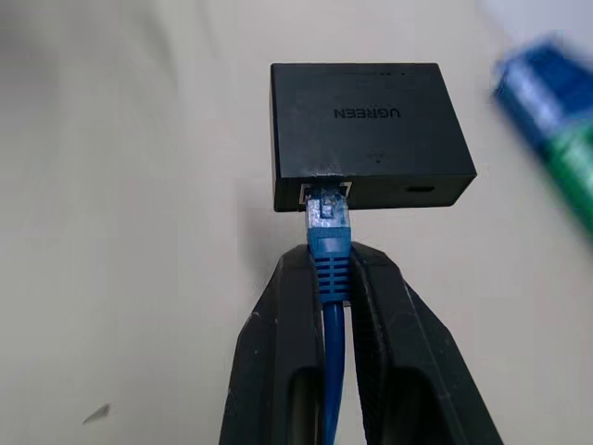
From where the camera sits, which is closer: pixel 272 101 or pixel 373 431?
pixel 373 431

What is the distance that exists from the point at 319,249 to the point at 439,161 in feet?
0.14

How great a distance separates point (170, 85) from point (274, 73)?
146 mm

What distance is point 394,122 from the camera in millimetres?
103

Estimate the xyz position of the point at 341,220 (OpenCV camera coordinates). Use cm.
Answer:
(1.3, -0.1, 9.4)

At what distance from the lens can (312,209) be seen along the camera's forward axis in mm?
95

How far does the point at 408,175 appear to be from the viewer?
96 millimetres

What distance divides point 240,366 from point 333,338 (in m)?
0.03

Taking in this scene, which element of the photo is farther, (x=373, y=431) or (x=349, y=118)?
(x=349, y=118)

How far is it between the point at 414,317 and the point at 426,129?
5.9 centimetres

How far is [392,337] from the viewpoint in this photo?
0.204 ft

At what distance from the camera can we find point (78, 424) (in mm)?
124

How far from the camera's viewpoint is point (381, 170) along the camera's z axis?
9.5 cm

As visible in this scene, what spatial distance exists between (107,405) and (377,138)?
12.8cm

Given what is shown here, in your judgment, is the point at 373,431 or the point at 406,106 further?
the point at 406,106

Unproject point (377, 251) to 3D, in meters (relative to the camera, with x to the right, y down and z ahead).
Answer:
(0.021, 0.007, 0.091)

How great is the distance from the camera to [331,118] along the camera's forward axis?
0.10 m

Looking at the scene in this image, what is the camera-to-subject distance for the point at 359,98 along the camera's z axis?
4.16 inches

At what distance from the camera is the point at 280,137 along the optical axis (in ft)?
0.32

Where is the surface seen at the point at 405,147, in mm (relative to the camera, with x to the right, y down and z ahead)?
(31, -20, 99)

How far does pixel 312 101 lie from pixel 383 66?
1.14 inches
